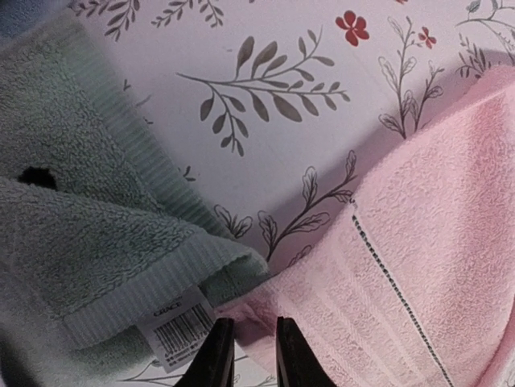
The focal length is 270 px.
Suppose a robot drags the sage green towel at (105,246) a little to the right. Relative to the image, is that toward the centre or away from the centre? toward the centre
If this photo were rotated 90 degrees clockwise, would the sage green towel at (105,246) end up nearer the top or bottom? top
